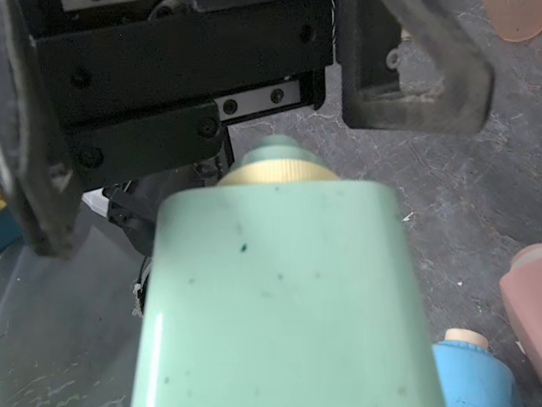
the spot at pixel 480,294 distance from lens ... 0.346 metres.
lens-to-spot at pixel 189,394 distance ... 0.070 metres.
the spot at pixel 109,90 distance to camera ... 0.141 metres.
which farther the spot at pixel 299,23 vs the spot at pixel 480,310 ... The spot at pixel 480,310.
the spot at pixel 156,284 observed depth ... 0.082 metres.
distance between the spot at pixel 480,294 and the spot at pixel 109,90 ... 0.316 metres.
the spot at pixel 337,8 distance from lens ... 0.153 metres.
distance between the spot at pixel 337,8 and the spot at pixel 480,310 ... 0.273 metres.
